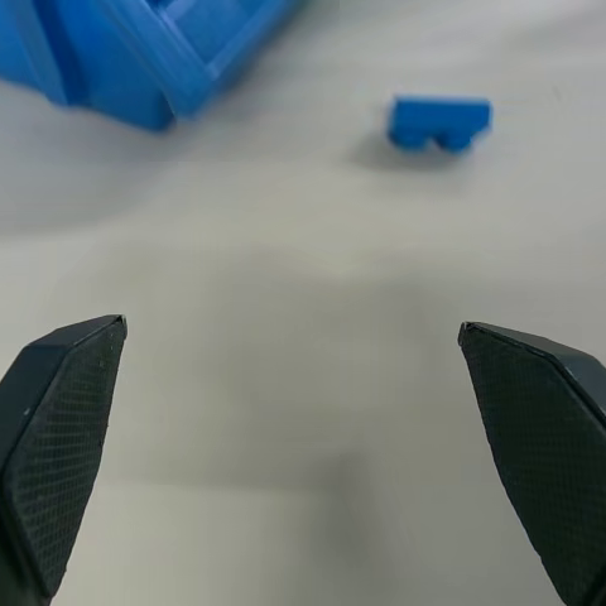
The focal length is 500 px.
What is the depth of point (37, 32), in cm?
15.5
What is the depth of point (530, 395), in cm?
7.6
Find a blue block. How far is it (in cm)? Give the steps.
Pixel: (439, 123)
Edges: (389, 122), (489, 127)
Size in the image = sqrt((489 - 389)**2 + (127 - 122)**2) = 100 px
True size ~ 3.2 cm
Depth = focal length * true size / size in the image = 500 * 3.2 / 100 = 16.0 cm
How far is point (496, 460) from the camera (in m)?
0.086
